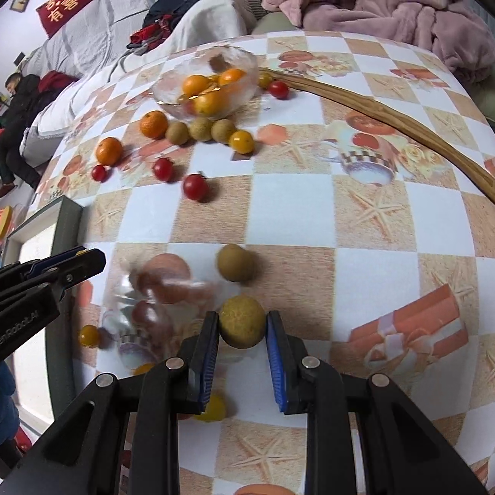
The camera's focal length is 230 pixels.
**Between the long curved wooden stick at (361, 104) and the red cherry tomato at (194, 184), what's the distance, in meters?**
0.188 m or so.

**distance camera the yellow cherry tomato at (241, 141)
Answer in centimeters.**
Looks like 18.5 cm.

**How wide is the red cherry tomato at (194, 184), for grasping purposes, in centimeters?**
It's about 2.1 cm across.

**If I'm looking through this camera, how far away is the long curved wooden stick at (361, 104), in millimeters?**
Estimated at 176 mm.

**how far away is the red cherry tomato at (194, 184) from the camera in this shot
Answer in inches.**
Depth: 7.1 in.

